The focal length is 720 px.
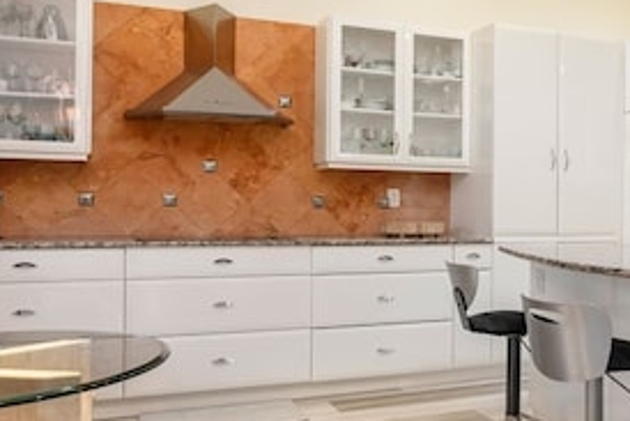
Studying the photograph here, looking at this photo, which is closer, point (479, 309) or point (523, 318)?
point (523, 318)

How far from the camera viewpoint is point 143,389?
13.2 feet

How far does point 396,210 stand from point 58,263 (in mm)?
2102

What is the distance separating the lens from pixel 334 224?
4.85 metres

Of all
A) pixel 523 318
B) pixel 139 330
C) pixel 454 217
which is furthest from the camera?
pixel 454 217

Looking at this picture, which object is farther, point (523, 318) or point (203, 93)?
point (203, 93)

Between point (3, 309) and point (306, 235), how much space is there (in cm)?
172

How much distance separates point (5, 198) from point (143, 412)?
141 centimetres

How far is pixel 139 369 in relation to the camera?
178cm

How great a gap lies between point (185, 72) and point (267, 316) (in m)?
1.53

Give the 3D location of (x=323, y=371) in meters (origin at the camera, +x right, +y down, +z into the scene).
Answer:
(0.07, 0.92, 4.24)

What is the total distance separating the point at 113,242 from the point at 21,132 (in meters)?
0.79

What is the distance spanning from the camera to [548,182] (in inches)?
183

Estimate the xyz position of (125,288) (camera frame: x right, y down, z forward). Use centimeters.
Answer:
(-94, 40, 400)

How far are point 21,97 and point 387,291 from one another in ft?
7.38

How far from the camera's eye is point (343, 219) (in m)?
4.86

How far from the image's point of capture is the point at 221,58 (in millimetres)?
4337

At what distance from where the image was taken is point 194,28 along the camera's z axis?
4464 mm

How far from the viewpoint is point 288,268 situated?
13.8ft

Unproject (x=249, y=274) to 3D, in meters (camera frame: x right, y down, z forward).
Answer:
(-0.33, 0.35, 4.15)

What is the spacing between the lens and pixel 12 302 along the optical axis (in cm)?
389

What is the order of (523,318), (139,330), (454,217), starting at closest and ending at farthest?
(523,318) < (139,330) < (454,217)

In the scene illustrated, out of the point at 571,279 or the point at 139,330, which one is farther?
the point at 139,330
